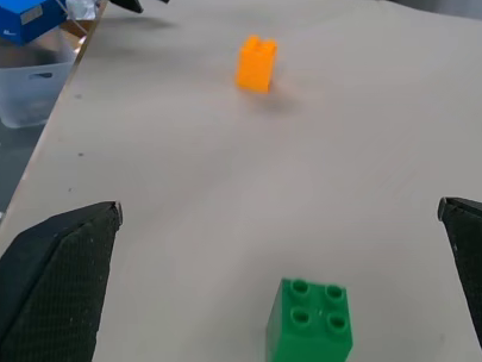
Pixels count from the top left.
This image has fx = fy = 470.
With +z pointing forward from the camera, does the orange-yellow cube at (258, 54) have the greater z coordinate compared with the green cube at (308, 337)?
Yes.
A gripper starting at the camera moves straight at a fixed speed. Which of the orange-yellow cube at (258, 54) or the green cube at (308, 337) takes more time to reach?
The orange-yellow cube.
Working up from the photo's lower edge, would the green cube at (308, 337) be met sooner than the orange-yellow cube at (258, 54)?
Yes.
